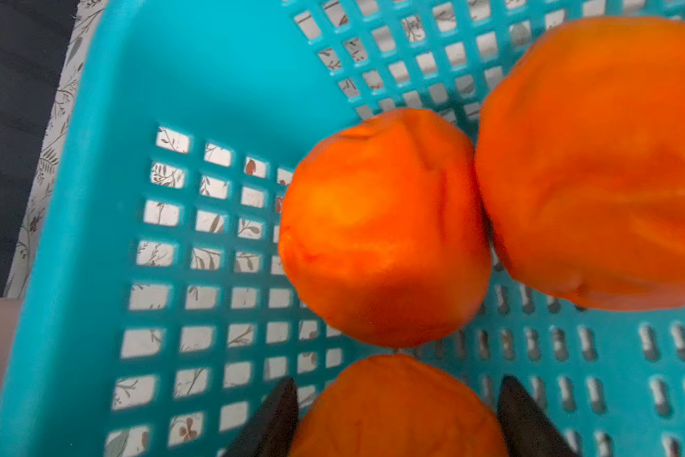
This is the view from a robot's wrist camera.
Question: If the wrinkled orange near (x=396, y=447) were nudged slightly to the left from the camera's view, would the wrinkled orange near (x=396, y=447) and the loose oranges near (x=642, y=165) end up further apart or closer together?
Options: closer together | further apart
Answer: further apart

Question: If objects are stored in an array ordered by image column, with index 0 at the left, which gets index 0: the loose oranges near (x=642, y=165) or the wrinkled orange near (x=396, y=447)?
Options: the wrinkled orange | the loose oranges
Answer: the wrinkled orange

